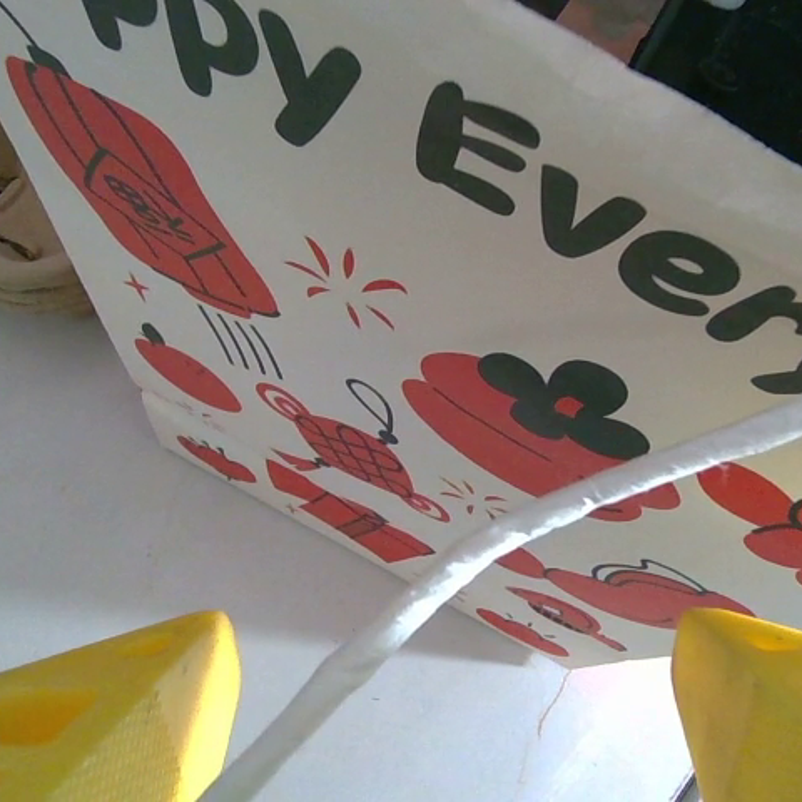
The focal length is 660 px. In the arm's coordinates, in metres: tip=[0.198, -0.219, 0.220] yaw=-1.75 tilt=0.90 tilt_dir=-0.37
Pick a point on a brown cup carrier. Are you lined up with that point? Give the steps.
Brown cup carrier: pixel (20, 263)
Where the gripper would land if it went straight down: (340, 684)
Gap right in the picture ≈ -0.134 m
Gap up in the picture ≈ 0.143 m
Picture right, in the arm's axes = (cos(yaw), sin(yaw)) = (cos(-1.75), sin(-1.75)) = (-0.178, -0.984)
Picture up, in the arm's axes = (-sin(yaw), cos(yaw)) = (0.984, -0.178)
Move = gap right · picture right + gap up · picture up = -0.134 · (-0.178, -0.984) + 0.143 · (0.984, -0.178) = (0.165, 0.106) m
Goal = tip + move = (0.198, -0.219) + (0.165, 0.106) = (0.363, -0.113) m
Distance to move = √(0.165² + 0.106²) = 0.196 m
Lined up (within 0.02 m)? 0.196 ≥ 0.02, so no
